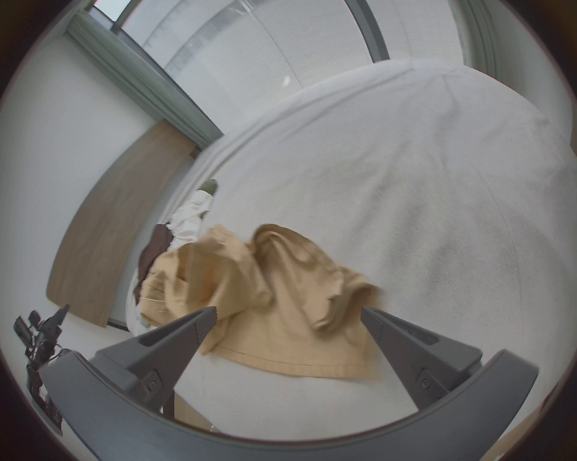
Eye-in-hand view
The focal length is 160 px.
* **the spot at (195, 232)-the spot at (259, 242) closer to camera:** The spot at (259, 242)
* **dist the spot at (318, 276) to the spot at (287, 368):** 118 millimeters
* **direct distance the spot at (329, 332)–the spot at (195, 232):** 415 millimeters
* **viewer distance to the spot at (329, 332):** 145 millimeters
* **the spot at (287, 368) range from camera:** 145 millimeters
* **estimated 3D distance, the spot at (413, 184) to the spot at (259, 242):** 229 millimeters
